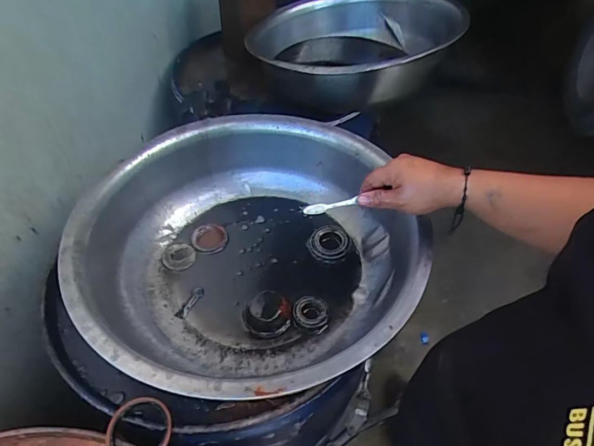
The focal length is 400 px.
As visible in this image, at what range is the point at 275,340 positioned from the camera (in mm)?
593

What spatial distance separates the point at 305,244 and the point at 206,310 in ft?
0.669

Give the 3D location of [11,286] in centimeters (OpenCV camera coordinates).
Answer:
(-49.1, 10.8, 68.8)

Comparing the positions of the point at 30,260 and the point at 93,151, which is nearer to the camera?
the point at 30,260

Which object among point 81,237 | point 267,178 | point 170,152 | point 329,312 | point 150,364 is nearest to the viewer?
point 150,364

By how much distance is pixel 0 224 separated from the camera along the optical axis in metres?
0.652

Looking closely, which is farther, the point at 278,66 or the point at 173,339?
the point at 278,66

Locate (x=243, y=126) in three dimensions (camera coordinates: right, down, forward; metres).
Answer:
(-0.097, -0.174, 0.720)

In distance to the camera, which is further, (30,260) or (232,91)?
(232,91)

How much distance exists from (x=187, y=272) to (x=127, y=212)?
13.6cm

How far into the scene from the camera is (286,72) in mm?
796

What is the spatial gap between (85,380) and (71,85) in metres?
0.555

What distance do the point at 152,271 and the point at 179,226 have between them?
3.86 inches

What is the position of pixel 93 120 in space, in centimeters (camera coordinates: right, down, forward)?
(-43.1, -21.6, 84.6)

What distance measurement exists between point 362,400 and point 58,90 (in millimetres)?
819

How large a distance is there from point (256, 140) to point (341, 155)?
160mm

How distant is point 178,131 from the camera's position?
691mm

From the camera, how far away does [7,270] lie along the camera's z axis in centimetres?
67.5

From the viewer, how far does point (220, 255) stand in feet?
2.243

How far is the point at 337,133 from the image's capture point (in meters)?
0.692

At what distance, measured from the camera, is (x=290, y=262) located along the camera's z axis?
2.237ft

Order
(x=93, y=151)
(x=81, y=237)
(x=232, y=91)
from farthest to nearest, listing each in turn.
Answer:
(x=232, y=91) → (x=93, y=151) → (x=81, y=237)

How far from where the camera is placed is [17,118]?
26.06 inches
